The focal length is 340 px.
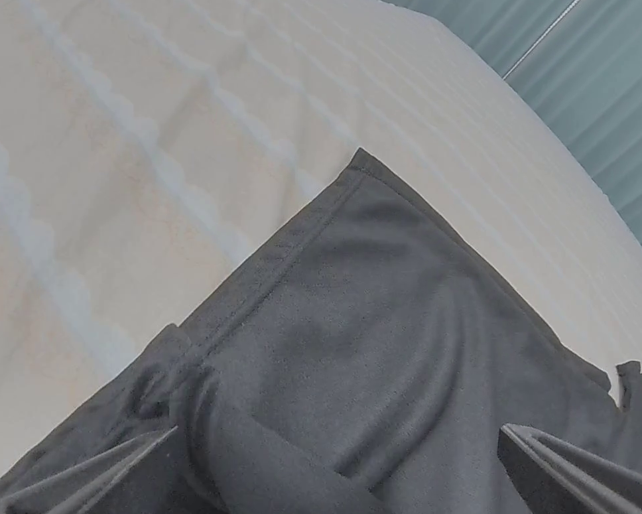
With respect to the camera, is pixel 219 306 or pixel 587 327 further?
pixel 587 327

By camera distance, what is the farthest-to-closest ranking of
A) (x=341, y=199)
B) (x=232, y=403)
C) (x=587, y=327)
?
(x=587, y=327), (x=341, y=199), (x=232, y=403)

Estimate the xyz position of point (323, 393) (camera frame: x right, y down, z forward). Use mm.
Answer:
(1, 59, 143)

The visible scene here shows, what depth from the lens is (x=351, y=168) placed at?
0.805 feet

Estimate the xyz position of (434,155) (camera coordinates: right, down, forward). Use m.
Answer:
(0.116, -0.106, 0.337)

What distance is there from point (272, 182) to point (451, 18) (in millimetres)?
1552

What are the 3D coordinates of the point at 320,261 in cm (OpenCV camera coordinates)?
(0.0, 0.3, 18.7)

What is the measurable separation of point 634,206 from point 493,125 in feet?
4.003

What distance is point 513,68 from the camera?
121.3 centimetres

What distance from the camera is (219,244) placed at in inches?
6.63

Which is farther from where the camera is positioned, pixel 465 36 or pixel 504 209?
pixel 465 36

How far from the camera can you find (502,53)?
3.952 ft

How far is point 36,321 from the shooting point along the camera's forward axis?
0.363ft

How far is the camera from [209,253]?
164 millimetres

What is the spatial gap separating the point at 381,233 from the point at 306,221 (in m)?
0.054

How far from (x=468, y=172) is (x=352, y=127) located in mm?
158

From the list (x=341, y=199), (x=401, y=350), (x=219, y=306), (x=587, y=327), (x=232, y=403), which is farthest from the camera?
(x=587, y=327)

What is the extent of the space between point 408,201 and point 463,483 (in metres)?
0.190

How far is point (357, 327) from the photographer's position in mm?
172

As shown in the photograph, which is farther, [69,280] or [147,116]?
[147,116]

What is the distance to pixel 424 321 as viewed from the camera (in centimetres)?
19.7

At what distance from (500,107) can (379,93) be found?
50.7 cm

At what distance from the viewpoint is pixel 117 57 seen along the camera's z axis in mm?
201
